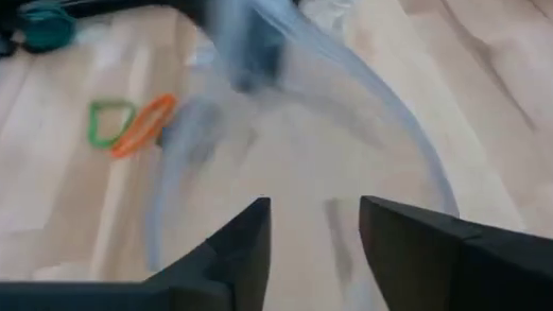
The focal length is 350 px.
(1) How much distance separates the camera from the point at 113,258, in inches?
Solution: That's 10 in.
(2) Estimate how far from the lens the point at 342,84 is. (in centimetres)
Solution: Estimated at 33 cm.
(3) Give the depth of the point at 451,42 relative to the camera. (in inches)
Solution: That's 13 in.
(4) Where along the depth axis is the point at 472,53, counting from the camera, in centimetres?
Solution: I'd estimate 32 cm.
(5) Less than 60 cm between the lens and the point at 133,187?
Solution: yes
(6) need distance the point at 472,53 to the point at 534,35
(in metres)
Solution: My estimate is 0.07 m.
